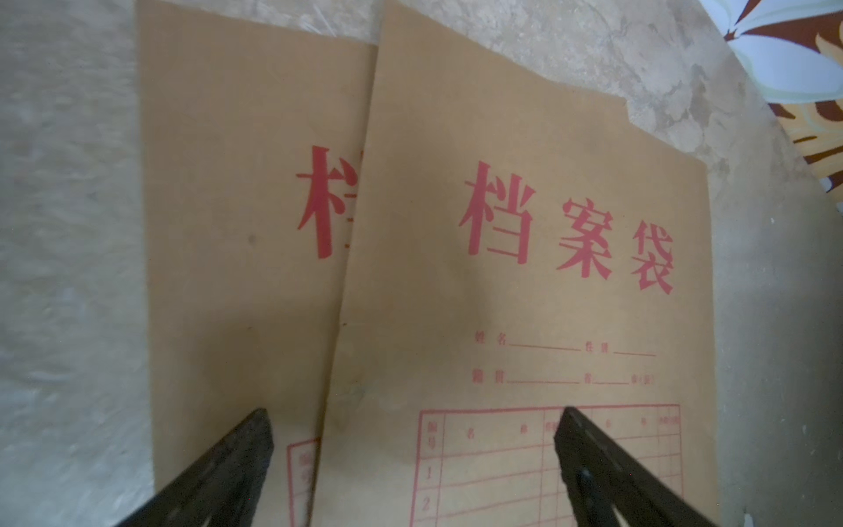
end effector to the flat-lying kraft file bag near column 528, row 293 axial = 5.7 cm
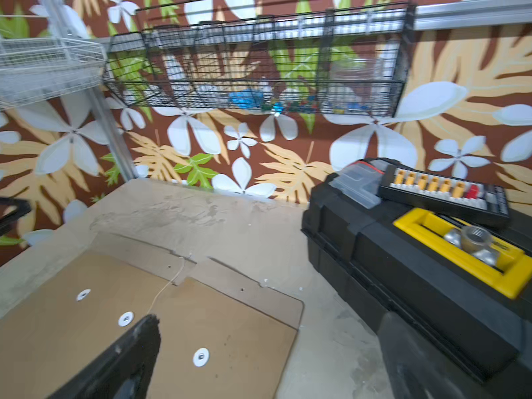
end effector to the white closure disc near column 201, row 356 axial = 14.9 cm
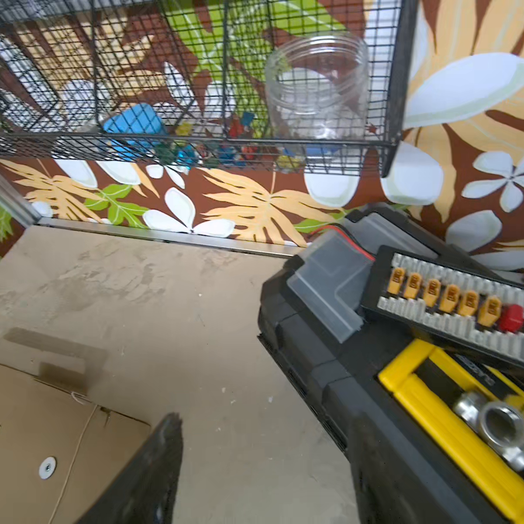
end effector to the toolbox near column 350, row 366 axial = 12.3 cm
